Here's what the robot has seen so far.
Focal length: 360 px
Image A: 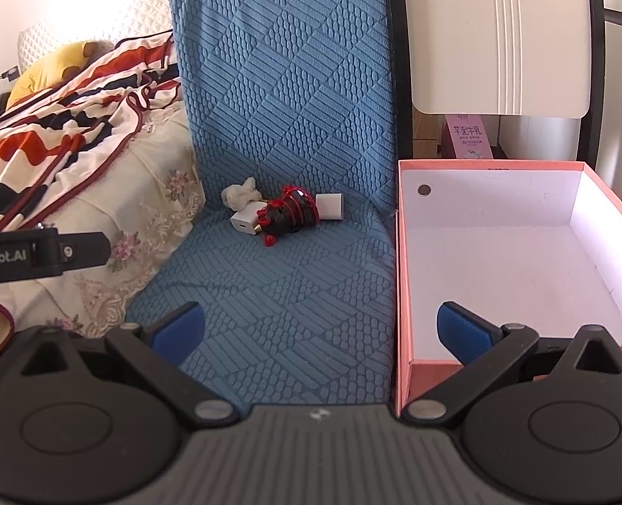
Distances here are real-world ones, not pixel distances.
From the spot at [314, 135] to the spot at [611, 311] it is 19 inches.
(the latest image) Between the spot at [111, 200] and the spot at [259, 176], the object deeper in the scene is the spot at [259, 176].
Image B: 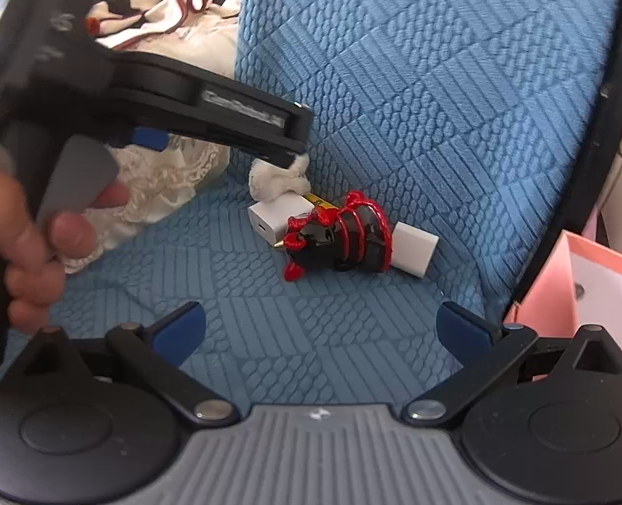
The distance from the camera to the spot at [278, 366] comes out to 11 inches.
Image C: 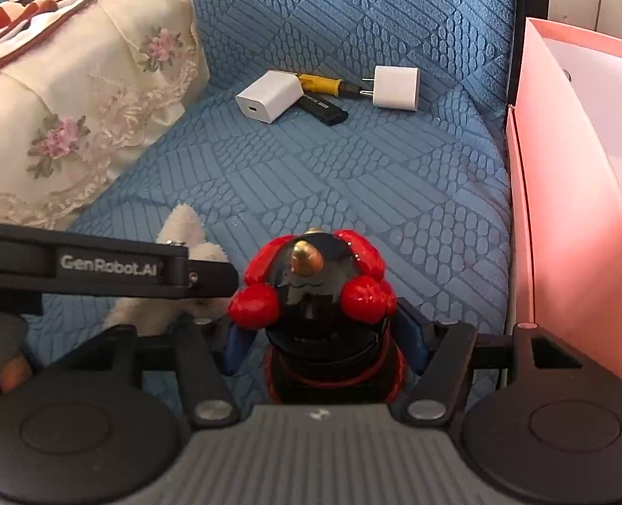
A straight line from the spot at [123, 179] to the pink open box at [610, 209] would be 14 inches long.
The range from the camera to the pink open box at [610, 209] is 4 inches.
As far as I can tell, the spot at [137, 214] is 11 inches from the camera.
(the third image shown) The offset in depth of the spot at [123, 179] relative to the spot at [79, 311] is 4 inches.
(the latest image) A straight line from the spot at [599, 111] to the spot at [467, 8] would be 6 inches long.
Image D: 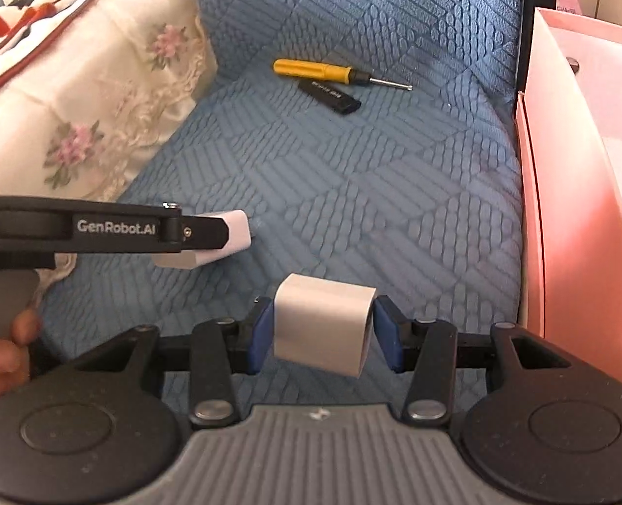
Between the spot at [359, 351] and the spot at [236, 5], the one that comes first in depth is the spot at [359, 351].
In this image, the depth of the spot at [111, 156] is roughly 12 inches.
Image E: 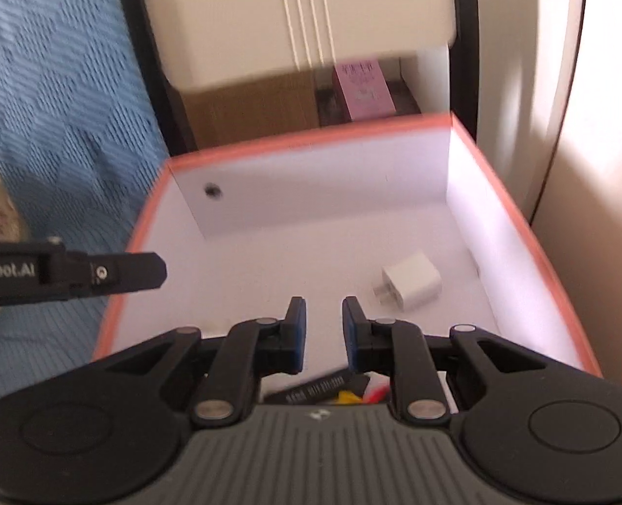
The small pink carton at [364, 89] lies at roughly 43 inches from the camera.
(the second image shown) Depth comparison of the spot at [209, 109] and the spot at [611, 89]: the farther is the spot at [611, 89].
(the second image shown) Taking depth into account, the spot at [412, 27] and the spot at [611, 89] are 6 inches apart.
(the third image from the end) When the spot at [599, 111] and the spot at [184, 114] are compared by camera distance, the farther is the spot at [184, 114].
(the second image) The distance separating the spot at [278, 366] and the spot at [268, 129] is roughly 8 inches.
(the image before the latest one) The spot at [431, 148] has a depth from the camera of 11 inches.
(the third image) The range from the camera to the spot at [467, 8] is 10 inches.
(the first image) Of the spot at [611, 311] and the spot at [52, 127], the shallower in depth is the spot at [611, 311].
